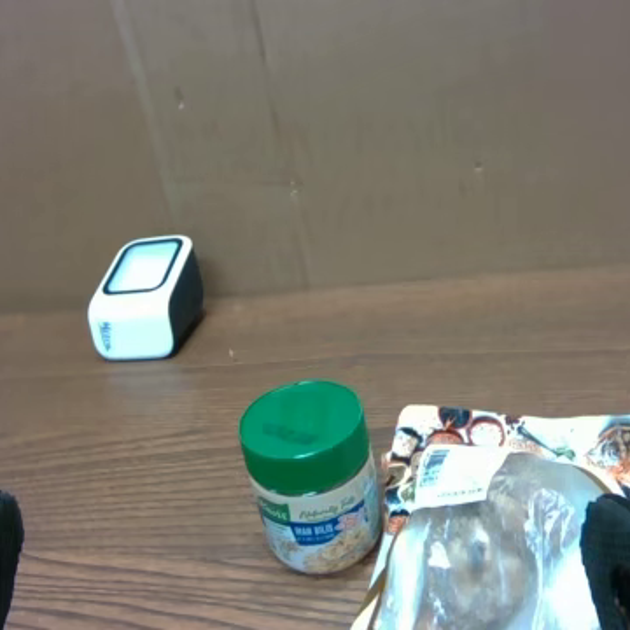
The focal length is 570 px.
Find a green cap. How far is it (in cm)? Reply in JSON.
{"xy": [305, 436], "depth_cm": 27.8}
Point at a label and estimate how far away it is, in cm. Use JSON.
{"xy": [321, 525], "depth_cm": 28.3}
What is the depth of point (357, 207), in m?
0.605
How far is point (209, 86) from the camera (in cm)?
57.9
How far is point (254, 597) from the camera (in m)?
0.299
